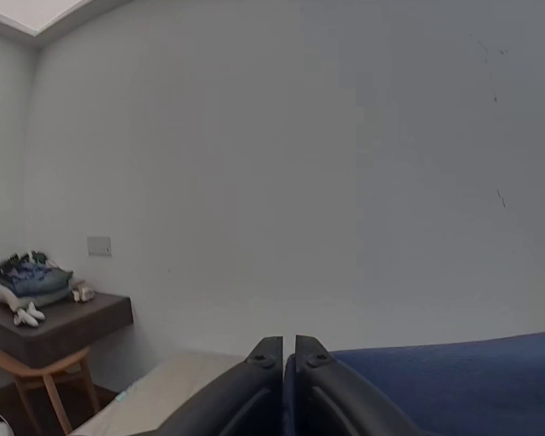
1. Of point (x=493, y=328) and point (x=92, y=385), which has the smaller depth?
point (x=493, y=328)
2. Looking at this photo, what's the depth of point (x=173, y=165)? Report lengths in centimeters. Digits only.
125.5
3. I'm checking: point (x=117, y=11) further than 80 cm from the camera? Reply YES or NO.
YES.
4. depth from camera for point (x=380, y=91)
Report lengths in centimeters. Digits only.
102.4
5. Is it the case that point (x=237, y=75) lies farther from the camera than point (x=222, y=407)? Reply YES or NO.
YES.
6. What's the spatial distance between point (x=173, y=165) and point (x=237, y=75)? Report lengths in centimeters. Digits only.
46.5
